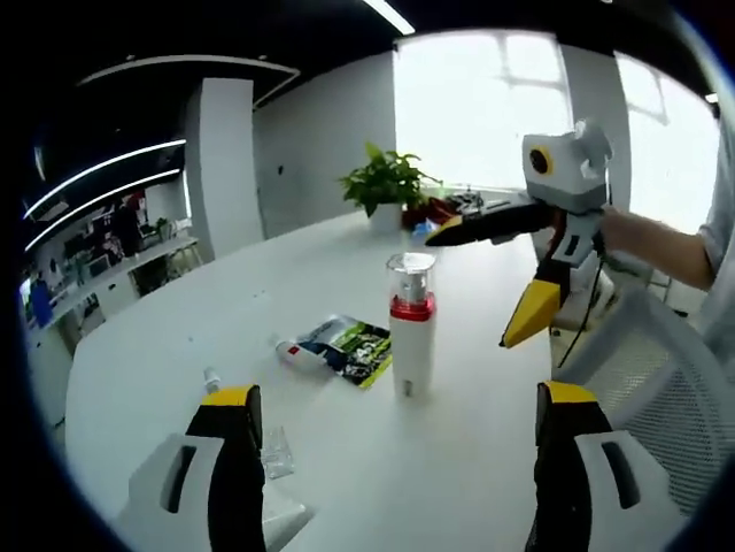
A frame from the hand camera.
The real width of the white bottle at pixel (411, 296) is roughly 4.0 cm.
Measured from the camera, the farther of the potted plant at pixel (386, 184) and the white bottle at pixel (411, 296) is the potted plant.
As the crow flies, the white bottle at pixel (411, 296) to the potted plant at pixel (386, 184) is 75.9 cm.
